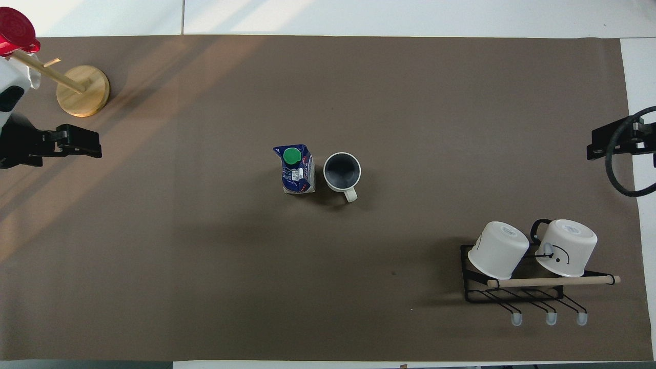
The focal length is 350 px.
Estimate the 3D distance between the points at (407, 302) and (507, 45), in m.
0.687
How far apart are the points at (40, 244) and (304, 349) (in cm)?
67.9
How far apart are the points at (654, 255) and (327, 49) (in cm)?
93.6
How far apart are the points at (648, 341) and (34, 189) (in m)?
1.494
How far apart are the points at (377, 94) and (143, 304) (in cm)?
75.2
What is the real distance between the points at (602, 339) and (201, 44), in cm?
119.8
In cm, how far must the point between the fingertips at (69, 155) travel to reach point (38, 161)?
4.4
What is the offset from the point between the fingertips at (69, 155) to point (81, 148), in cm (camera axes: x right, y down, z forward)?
6.8, -0.4, -7.0
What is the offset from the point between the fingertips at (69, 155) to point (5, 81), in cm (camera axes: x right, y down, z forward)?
6.9, -6.1, -18.3
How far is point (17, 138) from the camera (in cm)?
40.6
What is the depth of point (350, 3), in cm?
91.5
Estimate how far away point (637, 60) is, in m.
0.886
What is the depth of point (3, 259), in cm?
84.3
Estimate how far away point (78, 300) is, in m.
0.820
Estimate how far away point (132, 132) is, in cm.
87.6
